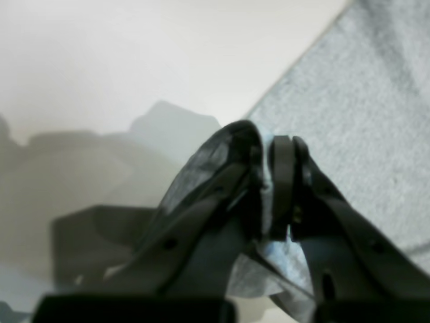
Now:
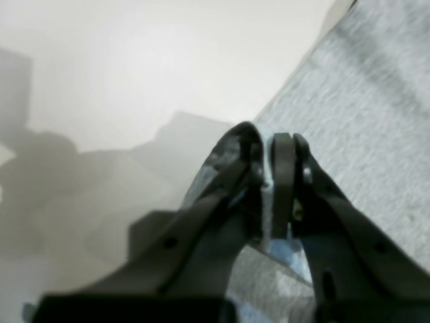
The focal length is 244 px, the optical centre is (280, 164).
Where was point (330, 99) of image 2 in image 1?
[346, 64]
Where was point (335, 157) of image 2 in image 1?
[345, 116]
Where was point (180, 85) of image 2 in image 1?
[227, 25]
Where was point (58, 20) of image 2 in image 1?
out of view
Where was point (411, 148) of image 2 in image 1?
[401, 120]
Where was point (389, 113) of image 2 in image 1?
[389, 85]
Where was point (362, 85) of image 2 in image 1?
[371, 56]
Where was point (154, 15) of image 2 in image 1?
out of view
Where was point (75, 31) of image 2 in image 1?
out of view
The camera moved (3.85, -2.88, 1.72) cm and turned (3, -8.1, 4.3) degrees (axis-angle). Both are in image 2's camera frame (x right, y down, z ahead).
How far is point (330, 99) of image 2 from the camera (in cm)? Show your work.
In image 1: (346, 64)
Lens distortion: small
Corrected for the turn = (346, 64) rotated by (-3, 8.1, -4.3) degrees = (375, 68)
Disparity in x = 375 - 330 = 45 px
Pixels from centre = 375 - 280 = 95 px
Depth = (focal length * move right - pixels from centre * move ahead) / disparity = (244 * 3.85 - 95 * 1.72) / 45 = (939.4 - 163.4) / 45 = 776 / 45 = 17.2 cm
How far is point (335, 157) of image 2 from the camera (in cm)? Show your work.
In image 1: (345, 116)
Lens distortion: small
Corrected for the turn = (345, 116) rotated by (-3, 8.1, -4.3) degrees = (379, 121)
Disparity in x = 379 - 335 = 44 px
Pixels from centre = 379 - 280 = 99 px
Depth = (focal length * move right - pixels from centre * move ahead) / disparity = (244 * 3.85 - 99 * 1.72) / 44 = (939.4 - 170.28) / 44 = 769.12 / 44 = 17.5 cm
